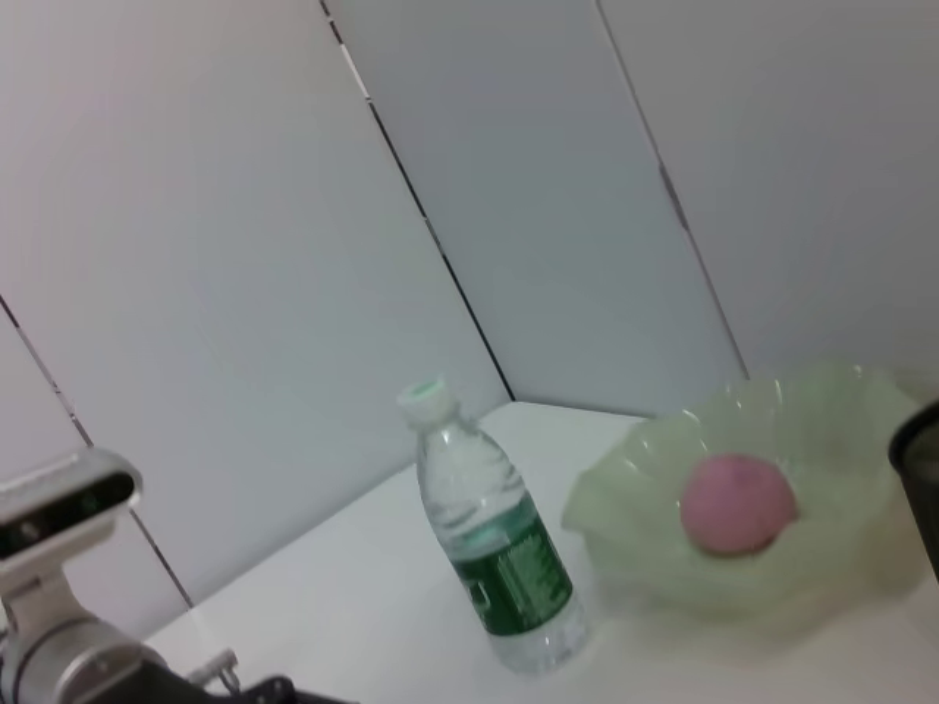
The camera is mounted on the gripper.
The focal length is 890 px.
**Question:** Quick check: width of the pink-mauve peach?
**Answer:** 6.6 cm

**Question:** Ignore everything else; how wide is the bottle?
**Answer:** 5.8 cm

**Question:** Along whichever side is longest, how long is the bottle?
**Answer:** 18.3 cm

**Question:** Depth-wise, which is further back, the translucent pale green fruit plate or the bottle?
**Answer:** the translucent pale green fruit plate

